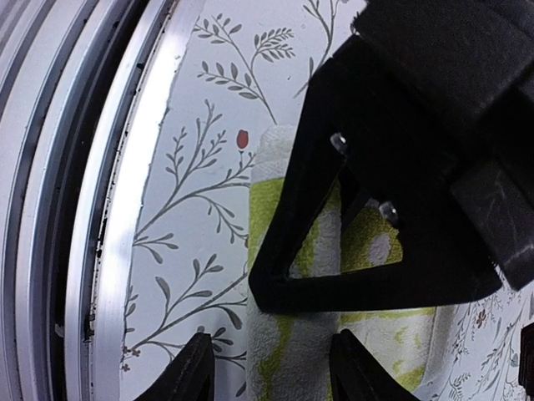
How far apart are the fingertips and the yellow-green patterned cloth towel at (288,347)?
Answer: The gap from the gripper tips to the yellow-green patterned cloth towel is around 0.007 m.
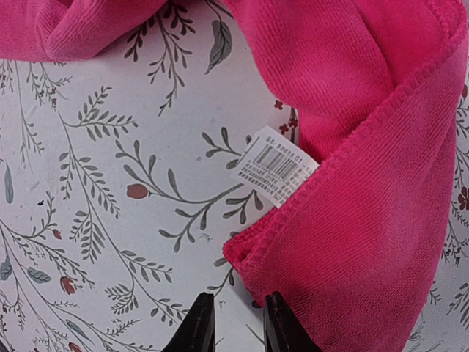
How far apart are the fingertips and the pink towel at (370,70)?
Answer: The gap from the gripper tips to the pink towel is around 0.102 m.
